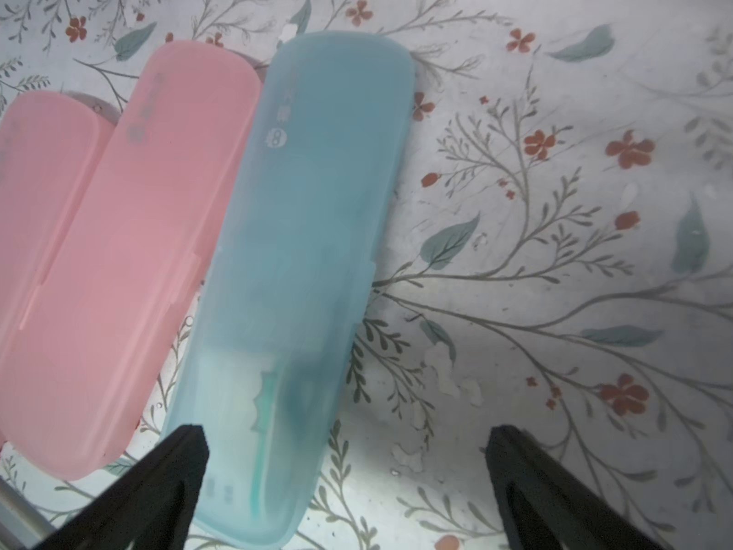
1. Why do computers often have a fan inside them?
The fan moves air through to keep the parts from overheating.
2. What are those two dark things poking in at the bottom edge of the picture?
The gripper's fingers
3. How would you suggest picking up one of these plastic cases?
Grip gently across its narrow width
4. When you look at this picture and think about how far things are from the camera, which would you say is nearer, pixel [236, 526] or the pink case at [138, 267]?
pixel [236, 526]
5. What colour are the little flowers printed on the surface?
The little flowers are an orange-red colour.
